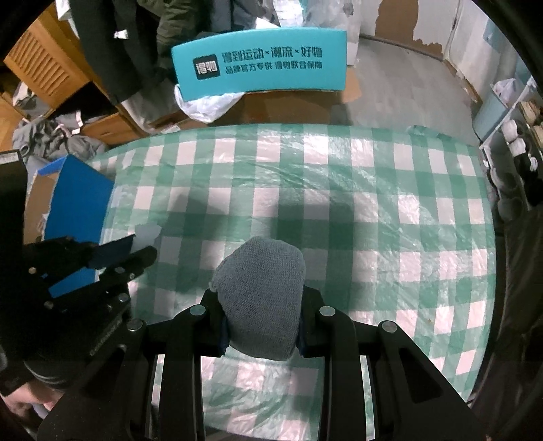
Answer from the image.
Input: Judge whether the grey knitted roll at [263, 298] lies more than 110mm away from the camera.
Output: No.
Input: Distance from the cloth at [373, 210] to the teal sign at [261, 64]?
Output: 325mm.
Input: Could you check which is nearer to the camera, the cloth at [373, 210] or the white plastic bag at [207, 104]?
Output: The cloth.
